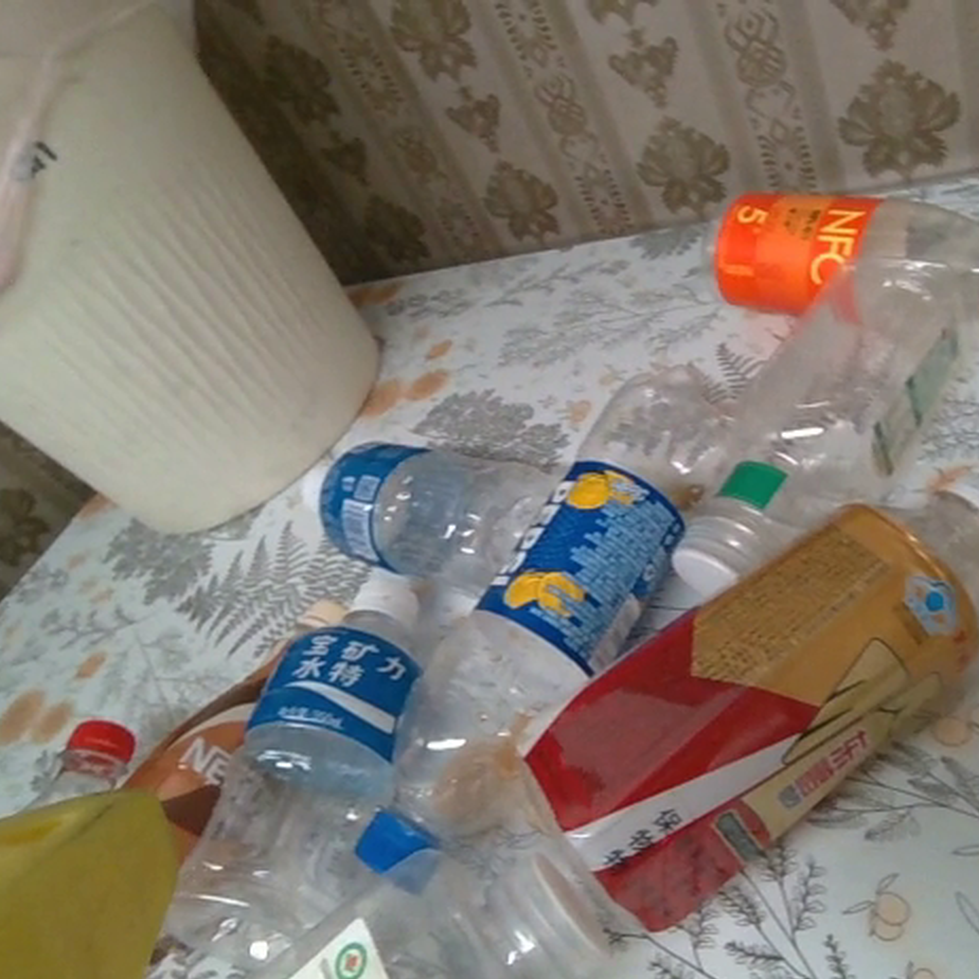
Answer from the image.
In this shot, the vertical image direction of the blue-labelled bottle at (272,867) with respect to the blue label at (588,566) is down.
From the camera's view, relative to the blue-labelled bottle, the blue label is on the right.
